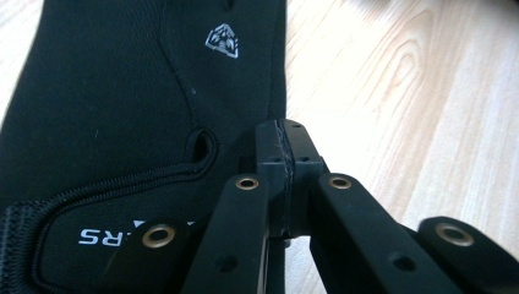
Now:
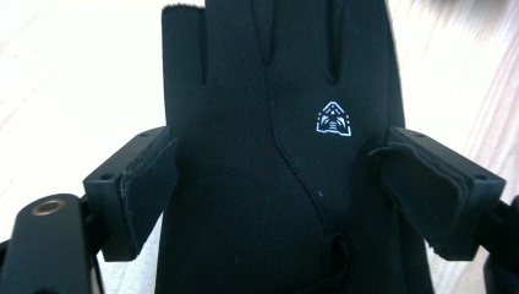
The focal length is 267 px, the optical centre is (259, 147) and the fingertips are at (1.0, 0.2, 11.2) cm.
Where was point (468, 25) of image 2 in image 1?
[358, 9]
